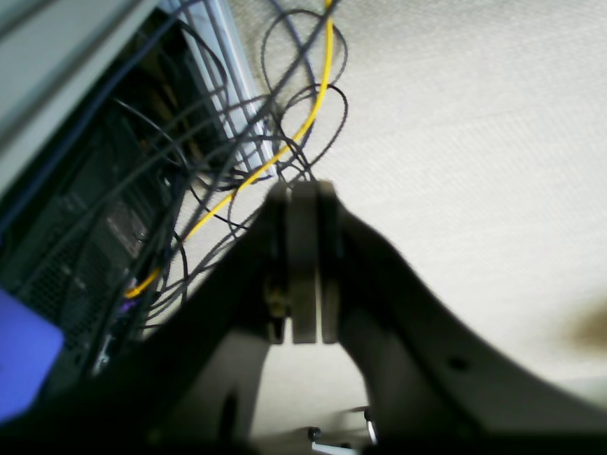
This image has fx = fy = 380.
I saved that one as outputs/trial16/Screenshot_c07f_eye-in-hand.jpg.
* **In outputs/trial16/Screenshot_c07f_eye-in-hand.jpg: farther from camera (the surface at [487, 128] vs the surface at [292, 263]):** the surface at [487, 128]
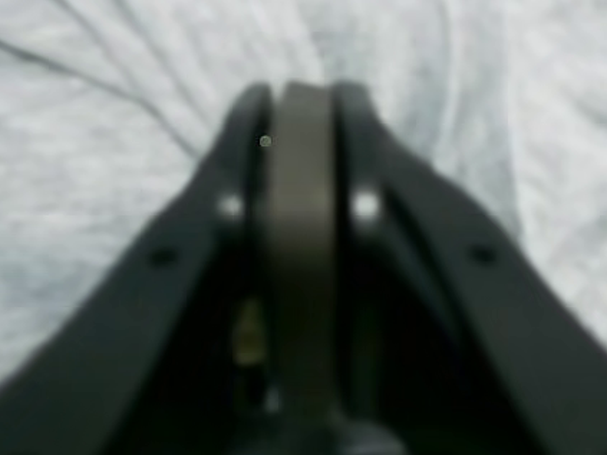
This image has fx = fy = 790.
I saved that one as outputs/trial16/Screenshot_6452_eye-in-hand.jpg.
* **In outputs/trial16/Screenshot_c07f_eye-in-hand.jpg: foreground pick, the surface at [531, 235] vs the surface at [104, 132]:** the surface at [104, 132]
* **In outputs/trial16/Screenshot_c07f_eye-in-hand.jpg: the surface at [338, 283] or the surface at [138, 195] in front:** the surface at [338, 283]
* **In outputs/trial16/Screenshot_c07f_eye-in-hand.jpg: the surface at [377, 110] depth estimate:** 63 centimetres
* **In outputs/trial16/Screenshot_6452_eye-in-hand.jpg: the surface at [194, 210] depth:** 9 centimetres
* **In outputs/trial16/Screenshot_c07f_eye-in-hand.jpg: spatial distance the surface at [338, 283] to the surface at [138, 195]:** 52 centimetres
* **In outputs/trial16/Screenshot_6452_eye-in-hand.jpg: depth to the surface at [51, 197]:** 15 centimetres
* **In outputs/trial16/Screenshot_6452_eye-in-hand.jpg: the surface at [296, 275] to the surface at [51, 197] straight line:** 7 centimetres
